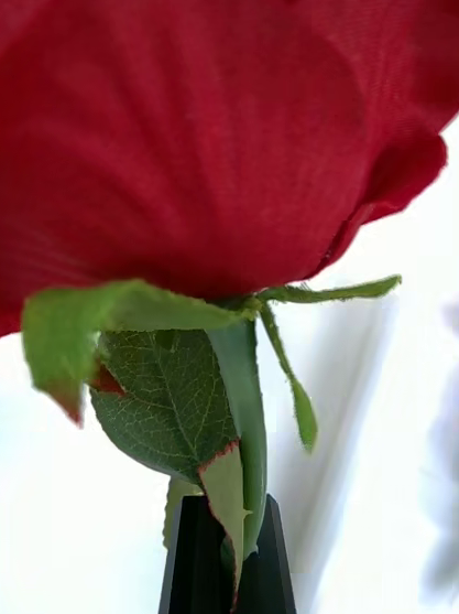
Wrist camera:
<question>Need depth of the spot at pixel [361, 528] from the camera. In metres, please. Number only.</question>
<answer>0.290</answer>
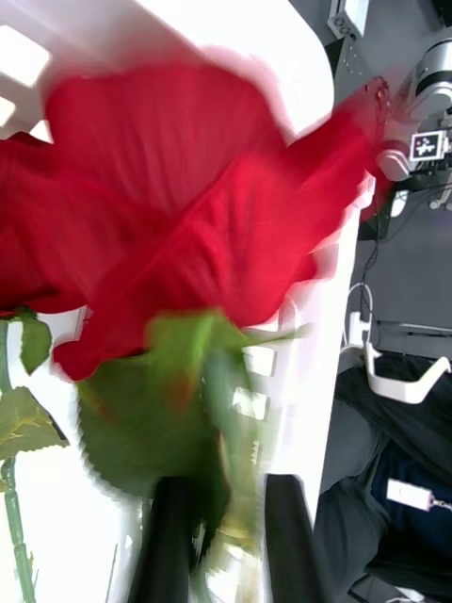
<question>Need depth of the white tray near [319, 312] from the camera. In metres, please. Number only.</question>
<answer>0.194</answer>
